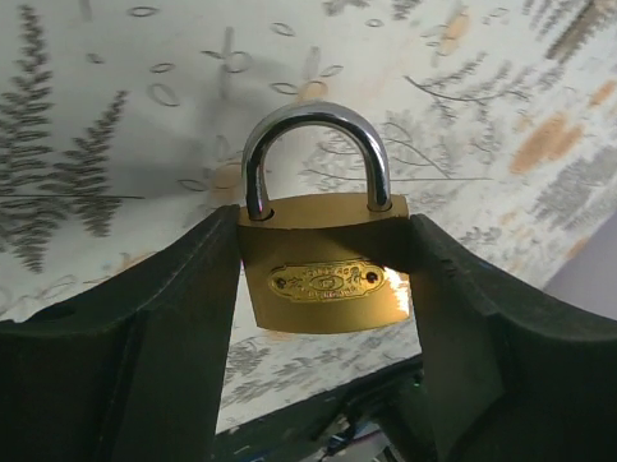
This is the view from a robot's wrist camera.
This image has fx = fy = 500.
> Against the steel shackle, is the brass padlock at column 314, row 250 down or up in the picture?
Down
> Is the brass padlock more than 9 centimeters wide from edge to edge?
No
